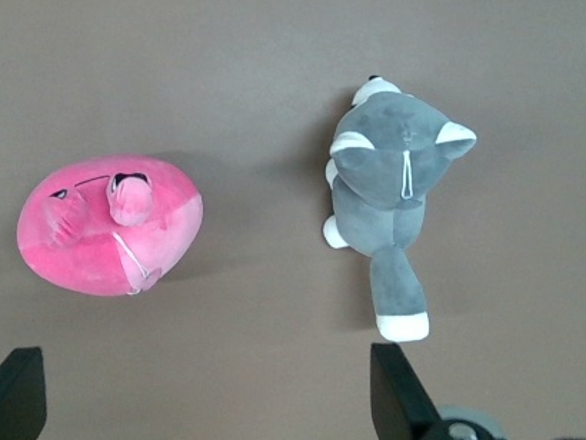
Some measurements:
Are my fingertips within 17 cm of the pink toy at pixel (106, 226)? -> Nope
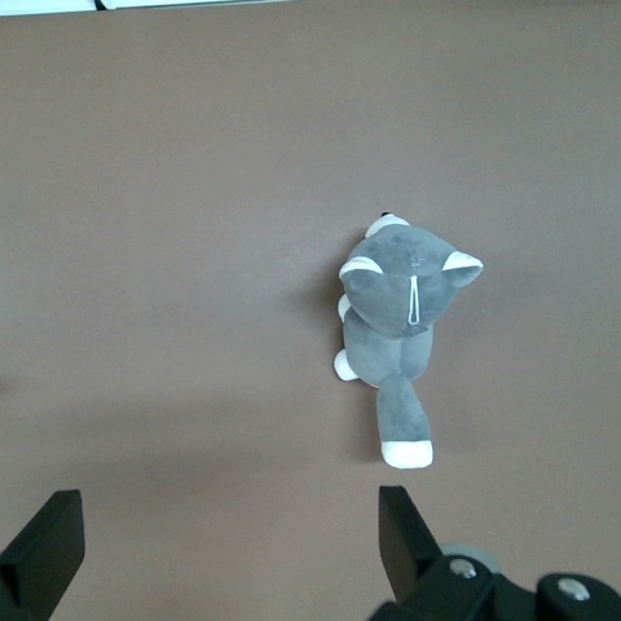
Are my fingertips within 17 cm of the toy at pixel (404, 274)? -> Nope
